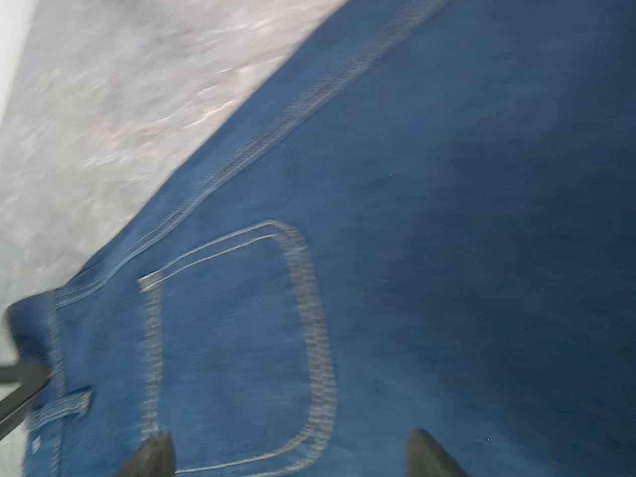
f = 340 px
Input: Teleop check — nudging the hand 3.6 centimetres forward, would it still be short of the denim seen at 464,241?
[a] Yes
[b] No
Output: [a]
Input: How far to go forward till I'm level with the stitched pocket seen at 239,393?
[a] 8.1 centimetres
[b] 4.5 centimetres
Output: [a]
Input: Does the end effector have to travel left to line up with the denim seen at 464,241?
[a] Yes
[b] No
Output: [b]
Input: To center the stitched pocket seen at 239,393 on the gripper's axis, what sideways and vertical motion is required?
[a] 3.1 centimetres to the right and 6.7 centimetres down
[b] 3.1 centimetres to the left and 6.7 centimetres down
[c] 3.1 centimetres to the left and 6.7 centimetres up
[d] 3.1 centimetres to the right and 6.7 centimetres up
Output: [b]
